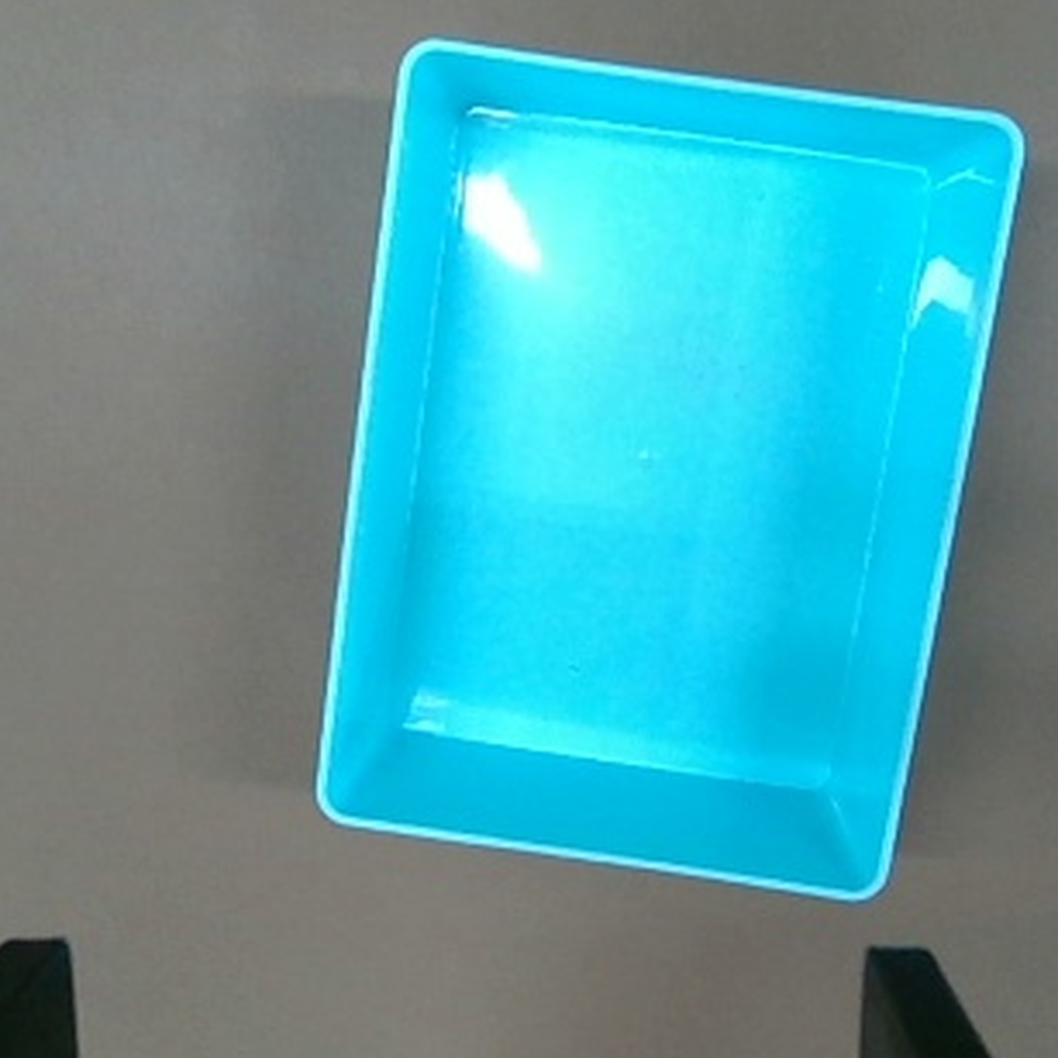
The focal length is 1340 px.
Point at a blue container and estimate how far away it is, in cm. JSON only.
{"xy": [646, 504], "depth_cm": 63.6}
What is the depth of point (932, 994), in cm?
13.6
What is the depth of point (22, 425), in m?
0.643
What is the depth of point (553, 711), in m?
0.655
